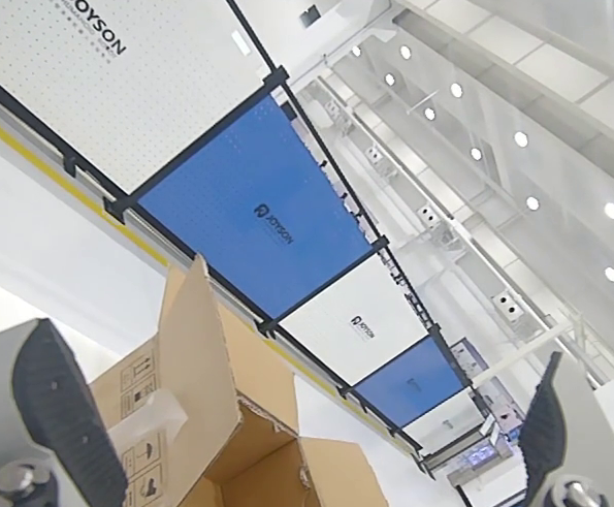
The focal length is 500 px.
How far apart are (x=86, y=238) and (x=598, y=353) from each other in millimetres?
8803

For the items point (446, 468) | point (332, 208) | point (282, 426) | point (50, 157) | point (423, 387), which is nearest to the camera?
point (282, 426)

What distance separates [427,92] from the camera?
10526 mm

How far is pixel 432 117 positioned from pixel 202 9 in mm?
8924

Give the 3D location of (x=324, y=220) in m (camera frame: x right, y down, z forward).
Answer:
(0.121, -0.213, 3.333)

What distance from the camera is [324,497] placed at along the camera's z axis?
25.24 inches

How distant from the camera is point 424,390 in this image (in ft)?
17.449

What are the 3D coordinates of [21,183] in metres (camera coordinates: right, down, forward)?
(-1.188, -0.294, 2.088)

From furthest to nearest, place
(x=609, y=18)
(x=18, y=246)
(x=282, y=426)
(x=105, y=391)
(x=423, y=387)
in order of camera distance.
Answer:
1. (x=609, y=18)
2. (x=423, y=387)
3. (x=18, y=246)
4. (x=282, y=426)
5. (x=105, y=391)

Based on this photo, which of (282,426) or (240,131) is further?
(240,131)

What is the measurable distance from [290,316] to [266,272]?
1.733 feet

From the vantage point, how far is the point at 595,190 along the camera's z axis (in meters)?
8.832

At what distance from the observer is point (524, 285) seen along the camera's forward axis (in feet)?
30.229

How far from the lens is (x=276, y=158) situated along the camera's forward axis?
9.632 feet

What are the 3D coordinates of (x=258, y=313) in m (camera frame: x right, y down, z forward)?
(-0.351, 0.440, 3.630)

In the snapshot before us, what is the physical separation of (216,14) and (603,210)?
8426 millimetres

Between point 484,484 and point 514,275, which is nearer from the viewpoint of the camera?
point 484,484

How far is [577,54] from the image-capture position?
907.5 centimetres

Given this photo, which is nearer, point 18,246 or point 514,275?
point 18,246

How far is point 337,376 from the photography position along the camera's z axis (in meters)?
4.520

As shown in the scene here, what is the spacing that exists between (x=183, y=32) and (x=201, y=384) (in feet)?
7.564

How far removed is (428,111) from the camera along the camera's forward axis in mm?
10609

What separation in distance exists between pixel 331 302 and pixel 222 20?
2.109 meters
